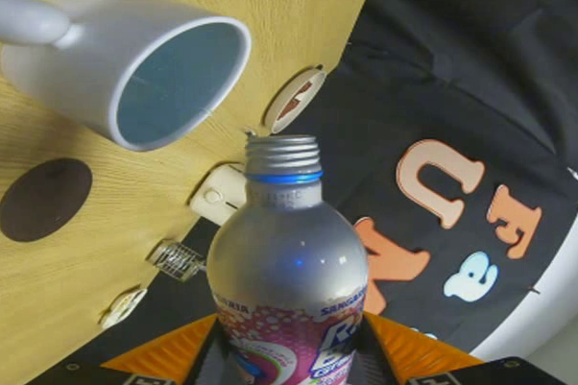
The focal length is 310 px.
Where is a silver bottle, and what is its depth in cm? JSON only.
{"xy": [286, 256], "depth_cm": 10.2}
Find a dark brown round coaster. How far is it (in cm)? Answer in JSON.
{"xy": [47, 194], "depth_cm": 21.2}
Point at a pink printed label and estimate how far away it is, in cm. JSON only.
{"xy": [295, 348], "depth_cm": 11.0}
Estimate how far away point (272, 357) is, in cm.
11.5
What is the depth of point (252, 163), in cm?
10.9
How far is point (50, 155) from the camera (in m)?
0.189
